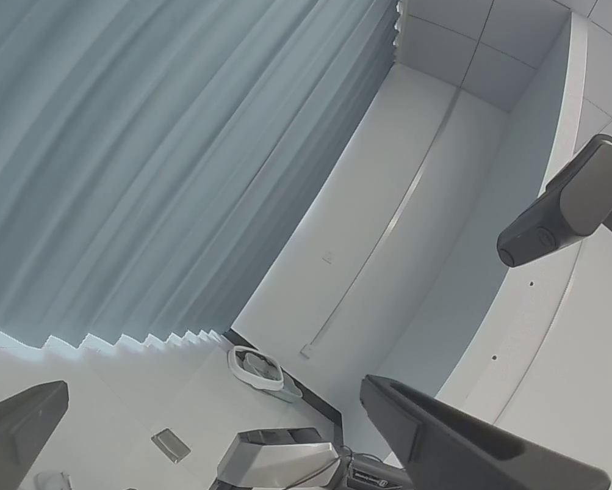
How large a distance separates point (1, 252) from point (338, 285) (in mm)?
2145

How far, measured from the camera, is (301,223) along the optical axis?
2529 millimetres

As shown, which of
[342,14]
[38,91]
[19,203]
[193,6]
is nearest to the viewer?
[38,91]

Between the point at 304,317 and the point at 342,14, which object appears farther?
the point at 304,317

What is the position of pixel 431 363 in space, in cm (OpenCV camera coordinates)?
(59.4, 53.5, 143.8)

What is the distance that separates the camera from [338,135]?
2.211m

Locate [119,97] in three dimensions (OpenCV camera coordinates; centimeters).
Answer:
(-41.9, -35.2, 60.6)

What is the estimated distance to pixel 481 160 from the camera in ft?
8.020

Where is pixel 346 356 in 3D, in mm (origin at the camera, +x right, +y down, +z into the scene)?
(318, 809, 2331)

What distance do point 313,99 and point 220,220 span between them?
783 millimetres

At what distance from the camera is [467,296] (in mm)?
1573

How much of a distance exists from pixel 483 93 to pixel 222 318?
275.4cm

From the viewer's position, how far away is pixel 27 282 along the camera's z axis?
668 millimetres

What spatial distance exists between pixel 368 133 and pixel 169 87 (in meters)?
2.090

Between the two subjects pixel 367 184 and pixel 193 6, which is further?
pixel 367 184

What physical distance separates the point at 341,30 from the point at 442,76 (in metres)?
1.536

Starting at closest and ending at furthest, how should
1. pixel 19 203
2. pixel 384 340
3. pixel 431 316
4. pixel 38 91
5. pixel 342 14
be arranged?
pixel 38 91 < pixel 19 203 < pixel 342 14 < pixel 431 316 < pixel 384 340

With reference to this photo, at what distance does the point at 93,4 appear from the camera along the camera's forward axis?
414mm

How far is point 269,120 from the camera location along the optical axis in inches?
50.60

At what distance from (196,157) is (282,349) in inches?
69.87

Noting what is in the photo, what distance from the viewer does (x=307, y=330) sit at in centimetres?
239.5

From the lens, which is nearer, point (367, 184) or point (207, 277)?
point (207, 277)

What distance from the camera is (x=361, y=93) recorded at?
7.282ft
